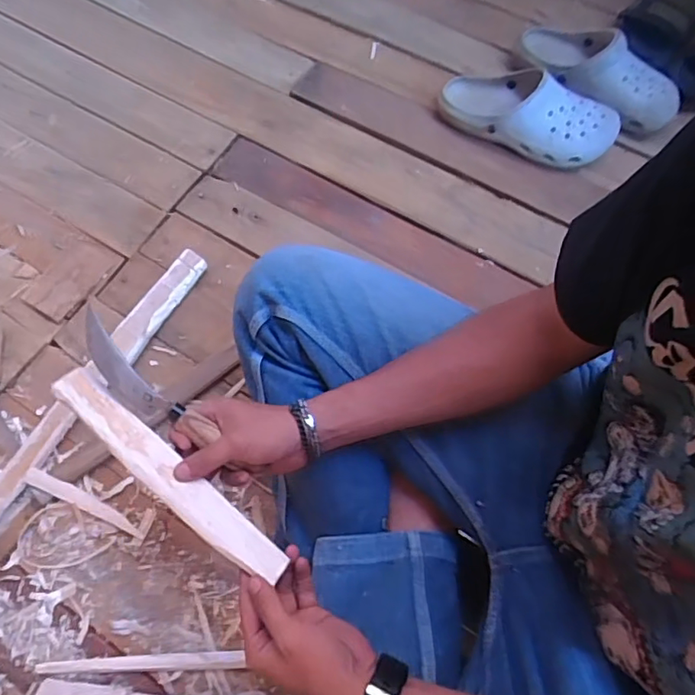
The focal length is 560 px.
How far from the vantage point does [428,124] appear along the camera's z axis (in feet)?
2.947

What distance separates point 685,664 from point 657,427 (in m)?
0.151

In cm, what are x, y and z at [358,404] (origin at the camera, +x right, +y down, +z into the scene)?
(1.0, 5.1, 50.4)

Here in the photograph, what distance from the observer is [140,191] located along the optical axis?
0.876 m

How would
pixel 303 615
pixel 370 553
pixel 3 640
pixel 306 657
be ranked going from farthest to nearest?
pixel 3 640
pixel 370 553
pixel 303 615
pixel 306 657

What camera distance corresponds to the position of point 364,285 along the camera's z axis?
0.571 m

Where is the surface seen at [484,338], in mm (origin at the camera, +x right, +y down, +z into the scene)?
(125, -8, 514)

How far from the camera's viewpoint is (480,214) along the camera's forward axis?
34.01 inches

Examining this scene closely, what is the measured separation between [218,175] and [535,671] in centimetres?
77.6

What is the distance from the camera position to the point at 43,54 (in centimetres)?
99.9

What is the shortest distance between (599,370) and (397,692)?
0.351 meters

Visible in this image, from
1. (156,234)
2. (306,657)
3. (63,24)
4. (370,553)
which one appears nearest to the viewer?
(306,657)

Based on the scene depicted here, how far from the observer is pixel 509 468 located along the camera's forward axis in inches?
21.35

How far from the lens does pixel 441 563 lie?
55.4 cm

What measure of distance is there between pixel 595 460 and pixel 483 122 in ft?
1.983

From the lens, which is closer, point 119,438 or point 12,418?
point 119,438

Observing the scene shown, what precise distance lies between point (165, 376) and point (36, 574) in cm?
27.5

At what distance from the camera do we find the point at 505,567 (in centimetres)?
50.9

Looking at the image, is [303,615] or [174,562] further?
[174,562]

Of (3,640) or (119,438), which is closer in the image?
(119,438)

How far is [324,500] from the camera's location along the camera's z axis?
1.871ft

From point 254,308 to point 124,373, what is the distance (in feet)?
0.432

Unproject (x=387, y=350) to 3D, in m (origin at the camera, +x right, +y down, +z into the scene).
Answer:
(0.039, 0.003, 0.553)
